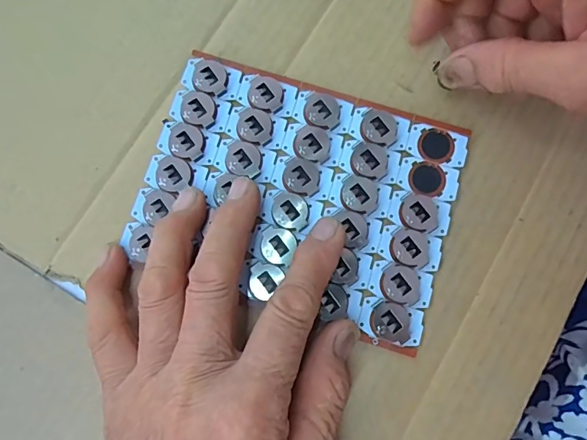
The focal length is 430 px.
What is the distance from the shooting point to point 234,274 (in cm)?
17.8

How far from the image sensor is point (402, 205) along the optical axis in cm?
21.1

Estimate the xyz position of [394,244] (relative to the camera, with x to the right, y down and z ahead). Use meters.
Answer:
(0.049, 0.012, 0.208)

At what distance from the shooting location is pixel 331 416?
0.579 feet

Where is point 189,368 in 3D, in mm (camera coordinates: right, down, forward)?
(-38, 55, 160)

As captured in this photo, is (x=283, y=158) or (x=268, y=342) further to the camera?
(x=283, y=158)

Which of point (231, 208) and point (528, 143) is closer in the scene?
point (231, 208)

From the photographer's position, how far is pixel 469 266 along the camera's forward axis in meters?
0.211

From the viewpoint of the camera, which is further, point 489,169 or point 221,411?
point 489,169

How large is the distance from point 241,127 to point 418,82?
9.6 cm

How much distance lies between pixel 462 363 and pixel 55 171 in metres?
0.221

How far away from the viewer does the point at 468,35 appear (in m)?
0.203

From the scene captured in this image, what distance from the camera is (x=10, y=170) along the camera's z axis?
0.220 m

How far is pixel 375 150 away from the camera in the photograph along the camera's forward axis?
8.48 inches

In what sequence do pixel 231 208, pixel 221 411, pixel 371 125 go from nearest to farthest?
pixel 221 411 → pixel 231 208 → pixel 371 125

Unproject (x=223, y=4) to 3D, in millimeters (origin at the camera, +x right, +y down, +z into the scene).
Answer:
(-38, -119, 239)

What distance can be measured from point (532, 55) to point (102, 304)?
0.682 ft

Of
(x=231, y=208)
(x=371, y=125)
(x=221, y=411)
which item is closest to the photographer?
(x=221, y=411)

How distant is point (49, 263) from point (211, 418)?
0.397 feet

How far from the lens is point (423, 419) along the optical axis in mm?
198

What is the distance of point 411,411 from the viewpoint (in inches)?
7.83

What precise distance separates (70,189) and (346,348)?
15.6 centimetres

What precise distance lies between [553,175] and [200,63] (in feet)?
0.618
